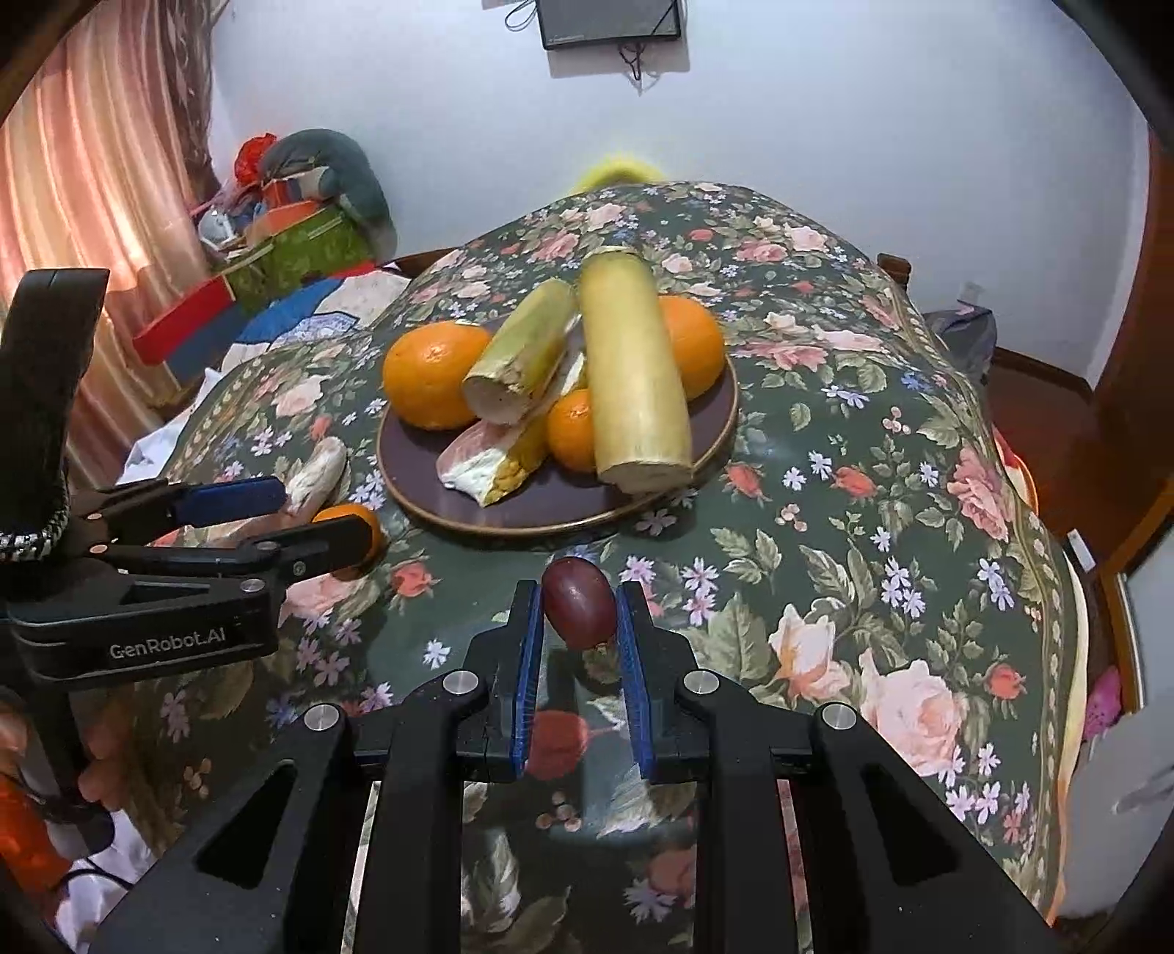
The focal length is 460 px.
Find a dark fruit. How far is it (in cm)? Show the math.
Location: (577, 594)
Opposite edges: (562, 557), (594, 646)
Span in pixels = √((594 - 562)² + (646 - 557)²) = 95 px
Physical span ≈ 2.5 cm
Distance from the camera = focal length × physical span / span in pixels = 460 × 2.5 / 95 = 12.1 cm
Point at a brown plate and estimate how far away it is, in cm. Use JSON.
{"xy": [556, 501], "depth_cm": 19.6}
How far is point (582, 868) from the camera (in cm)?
9.4
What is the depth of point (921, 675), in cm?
12.6
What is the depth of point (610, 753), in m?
0.12
